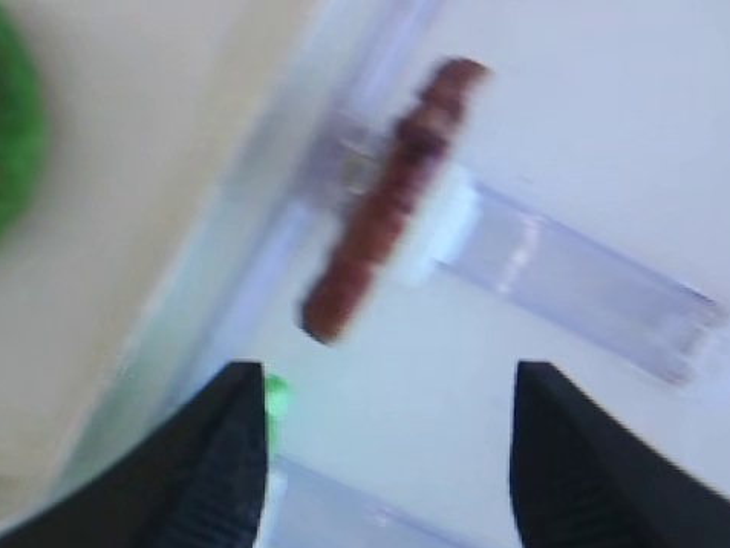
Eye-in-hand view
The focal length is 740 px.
[INFO] distance camera to the point at (54, 435): 28.8 cm
[INFO] the point at (426, 43) camera distance: 26.0 cm
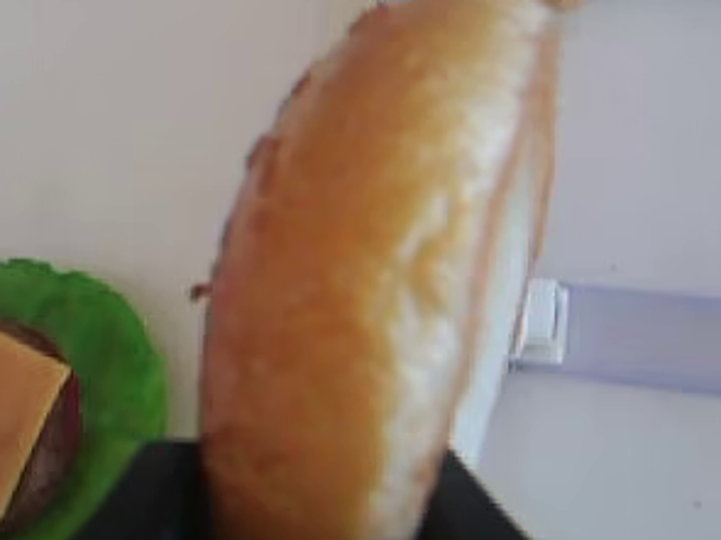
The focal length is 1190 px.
[INFO] distance camera to the point at (140, 174): 47.4 cm
[INFO] the point at (490, 62) camera distance: 11.6 cm
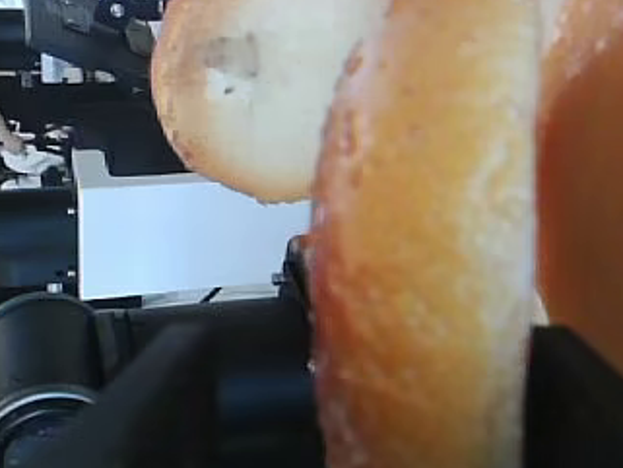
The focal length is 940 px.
[INFO] distance camera to the point at (105, 212): 95.7 cm
[INFO] the point at (270, 420) camera distance: 45.6 cm
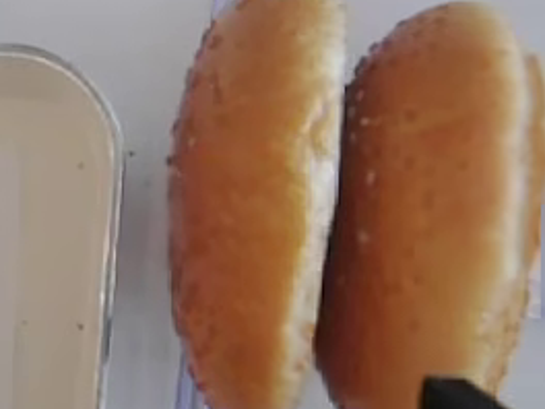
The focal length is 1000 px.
[INFO] distance camera to the point at (93, 104): 25.8 cm
[INFO] the point at (145, 399) camera distance: 27.0 cm
